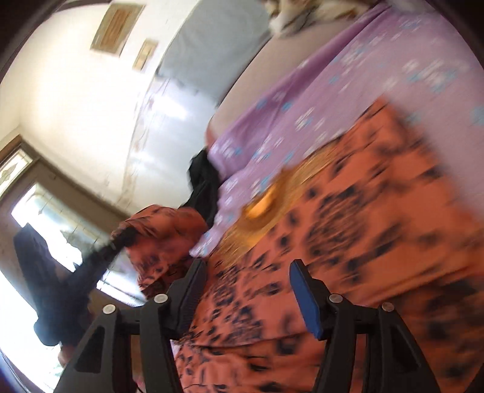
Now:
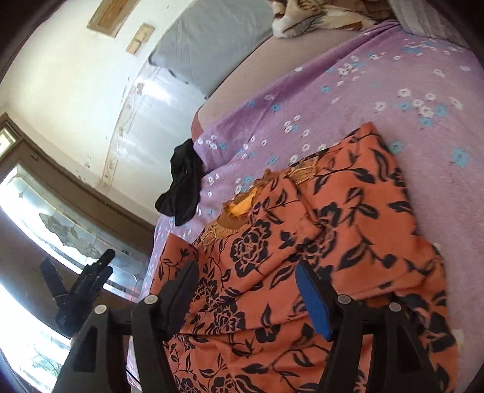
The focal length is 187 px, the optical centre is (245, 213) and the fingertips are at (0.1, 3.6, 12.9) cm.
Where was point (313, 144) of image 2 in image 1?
[329, 133]
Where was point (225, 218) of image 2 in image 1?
[242, 222]
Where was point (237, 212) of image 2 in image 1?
[254, 214]
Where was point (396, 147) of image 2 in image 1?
[413, 118]
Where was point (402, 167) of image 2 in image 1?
[423, 136]
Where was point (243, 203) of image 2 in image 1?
[260, 204]
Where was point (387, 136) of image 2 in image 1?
[402, 110]
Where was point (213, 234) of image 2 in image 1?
[231, 240]
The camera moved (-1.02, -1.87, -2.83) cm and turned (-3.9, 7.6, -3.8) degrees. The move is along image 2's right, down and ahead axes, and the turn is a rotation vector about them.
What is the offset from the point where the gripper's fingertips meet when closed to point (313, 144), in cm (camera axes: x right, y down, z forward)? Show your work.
Match in image 1: (329, 133)
Lens distortion: too large to triangulate
Depth ≈ 29.3 cm
Right of the camera ≈ 11.9 cm
Down from the camera ≈ -11.8 cm
Offset = (right, down, depth) − fingertips = (11.9, -11.8, 29.3) − (0.1, 3.6, 12.9) = (11.8, -15.4, 16.4) cm
Would the fingertips close on that exact spot? no
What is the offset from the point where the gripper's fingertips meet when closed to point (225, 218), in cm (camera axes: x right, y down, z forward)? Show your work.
Match in image 1: (242, 222)
Lens distortion: small
Corrected for the turn = (242, 222) rotated by (3.9, -7.6, 3.8) degrees = (217, 208)
Disparity in y = 208 − 218 = -10 px
Pixels from centre = 208 − 213 = -5 px
Depth = (focal length × move down − pixels from centre × move ahead) ÷ disparity = (187 × (-1.87) − (-5) × (-2.83)) ÷ (-10) = (-349.69 − 14.15) ÷ (-10) = -363.84 ÷ (-10) = 36.4 cm
Right of the camera ≈ -4.0 cm
Down from the camera ≈ 1.1 cm
Offset = (right, down, depth) − fingertips = (-4.0, 1.1, 36.4) − (0.1, 3.6, 12.9) = (-4.1, -2.5, 23.5) cm
Would the fingertips close on that exact spot? no
